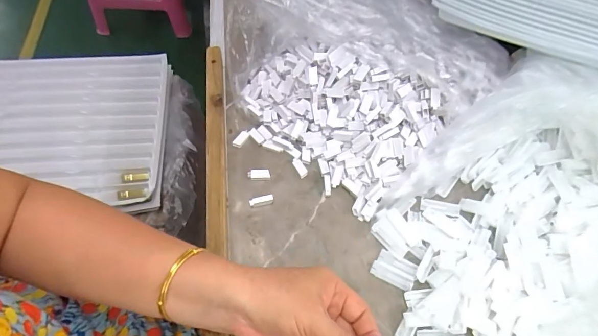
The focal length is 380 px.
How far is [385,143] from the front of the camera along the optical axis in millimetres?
417

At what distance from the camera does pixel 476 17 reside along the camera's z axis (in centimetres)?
42.6

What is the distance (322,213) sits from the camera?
41.2cm

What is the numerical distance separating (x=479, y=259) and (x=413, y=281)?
0.067m

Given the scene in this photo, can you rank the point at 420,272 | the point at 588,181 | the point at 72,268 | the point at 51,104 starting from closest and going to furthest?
the point at 72,268 → the point at 420,272 → the point at 588,181 → the point at 51,104

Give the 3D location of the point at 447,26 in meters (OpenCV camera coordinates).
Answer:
(0.175, -0.167, 0.444)

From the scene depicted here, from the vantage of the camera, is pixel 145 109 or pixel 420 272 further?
pixel 145 109

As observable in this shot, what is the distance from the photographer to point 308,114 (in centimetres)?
45.3

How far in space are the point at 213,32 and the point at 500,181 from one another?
0.435 m

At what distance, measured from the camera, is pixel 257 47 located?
46.6cm

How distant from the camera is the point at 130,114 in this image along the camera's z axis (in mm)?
673

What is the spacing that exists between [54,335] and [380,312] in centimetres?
26.8

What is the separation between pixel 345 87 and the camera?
1.446 feet

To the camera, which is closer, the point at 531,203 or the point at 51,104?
the point at 531,203

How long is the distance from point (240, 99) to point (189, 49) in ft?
3.952

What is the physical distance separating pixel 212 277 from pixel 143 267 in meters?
0.054

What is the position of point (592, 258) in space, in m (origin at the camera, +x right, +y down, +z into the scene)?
(0.267, 0.082, 0.343)

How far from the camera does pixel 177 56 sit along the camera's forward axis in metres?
1.562

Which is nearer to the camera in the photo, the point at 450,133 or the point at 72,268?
the point at 72,268

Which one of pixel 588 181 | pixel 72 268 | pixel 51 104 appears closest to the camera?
pixel 72 268

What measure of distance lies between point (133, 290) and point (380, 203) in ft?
0.815

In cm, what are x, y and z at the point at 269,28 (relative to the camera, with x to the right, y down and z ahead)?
(-3.6, -16.9, 45.7)

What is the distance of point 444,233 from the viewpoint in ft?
1.279
